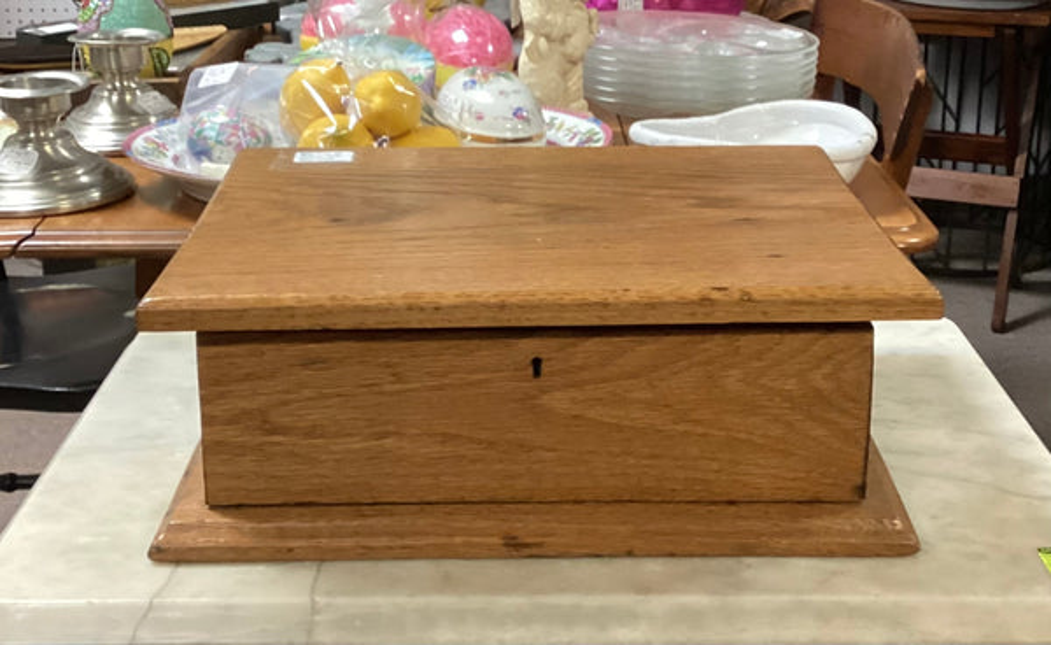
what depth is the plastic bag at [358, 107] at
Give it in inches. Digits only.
61.0

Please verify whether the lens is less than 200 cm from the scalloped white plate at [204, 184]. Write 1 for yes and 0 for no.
1

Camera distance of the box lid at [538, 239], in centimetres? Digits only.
117.5

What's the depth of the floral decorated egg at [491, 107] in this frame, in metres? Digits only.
1.592

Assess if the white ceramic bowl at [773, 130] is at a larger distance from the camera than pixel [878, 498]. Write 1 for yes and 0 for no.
1

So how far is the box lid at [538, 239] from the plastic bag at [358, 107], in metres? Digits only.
0.419

